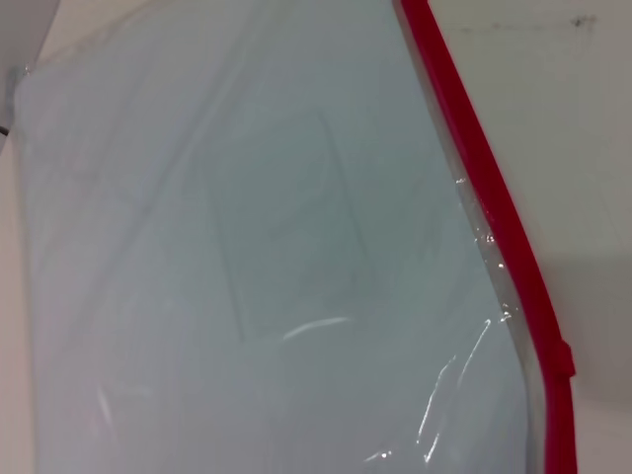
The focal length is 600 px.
The scene depth at the zipper at pixel x=493, y=212 is 22.3 cm.
The scene depth at point x=291, y=88 is 28.1 cm.
The scene depth at point x=207, y=431 is 26.0 cm.
The scene depth at point x=589, y=290 is 20.4 cm.
The scene depth at point x=45, y=357 is 31.1 cm.
The scene depth at point x=125, y=309 is 29.4 cm.
